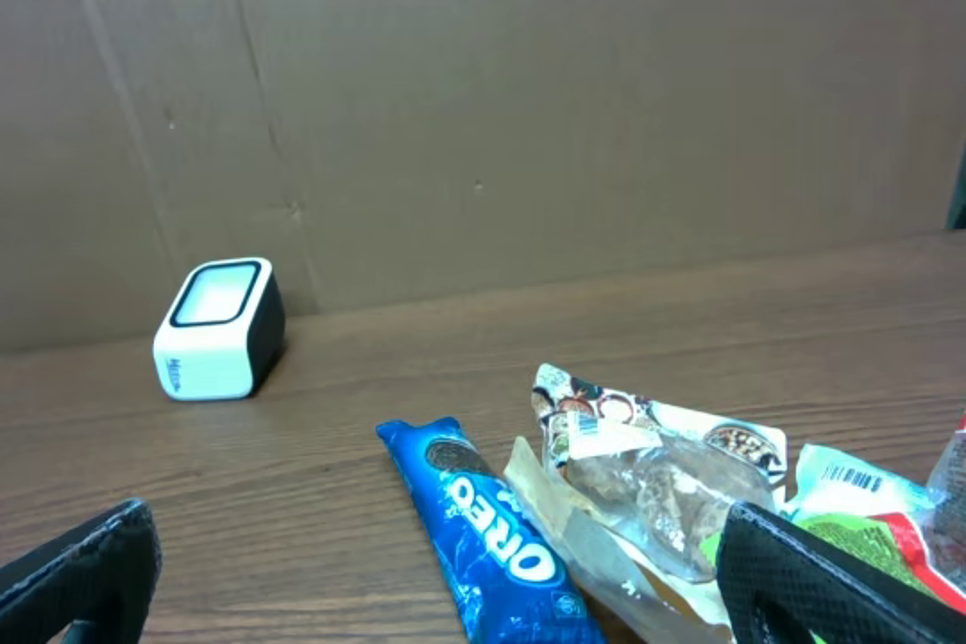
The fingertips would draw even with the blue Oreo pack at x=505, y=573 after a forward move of 12.6 centimeters.
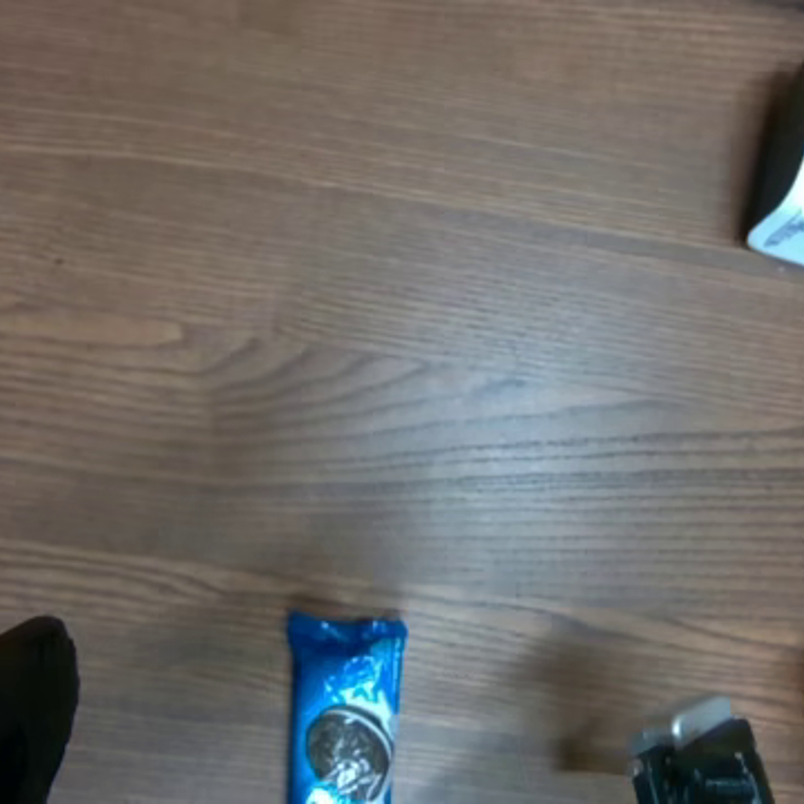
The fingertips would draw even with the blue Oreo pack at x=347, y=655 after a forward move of 19.8 centimeters.
